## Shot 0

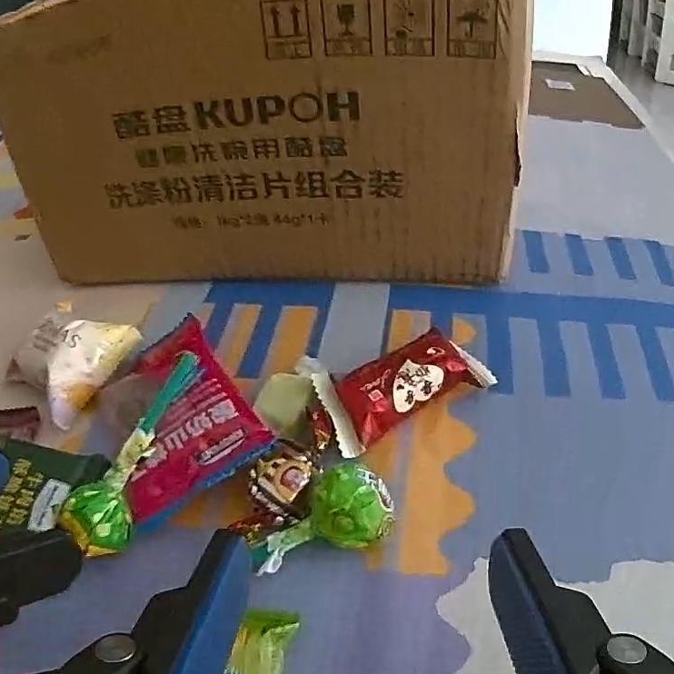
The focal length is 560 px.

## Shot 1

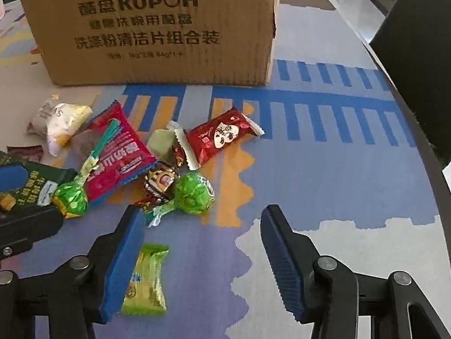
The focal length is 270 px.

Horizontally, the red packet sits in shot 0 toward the left.
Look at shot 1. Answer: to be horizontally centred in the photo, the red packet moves right.
